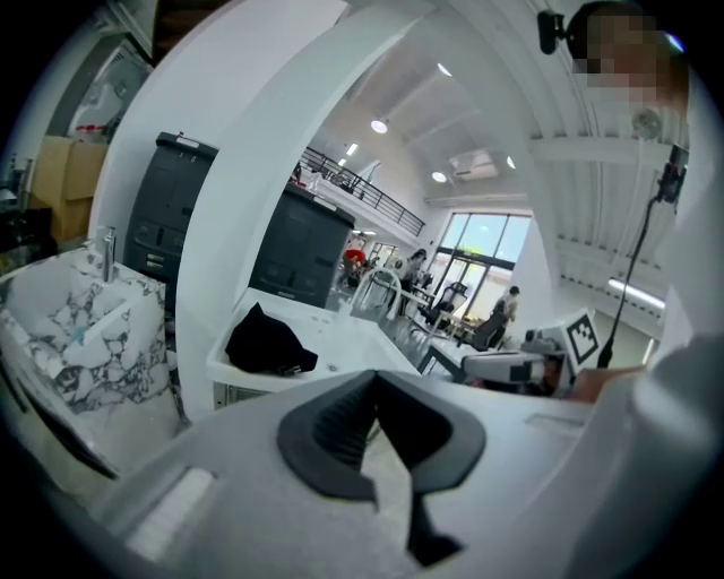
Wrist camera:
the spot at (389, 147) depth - 5.07 m.
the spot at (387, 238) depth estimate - 6.94 m.
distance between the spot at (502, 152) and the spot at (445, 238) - 3.85 m.
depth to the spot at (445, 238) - 6.59 m.
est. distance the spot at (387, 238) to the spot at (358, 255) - 3.19 m.
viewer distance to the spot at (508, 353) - 0.19 m.
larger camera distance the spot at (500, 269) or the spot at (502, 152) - The spot at (500, 269).
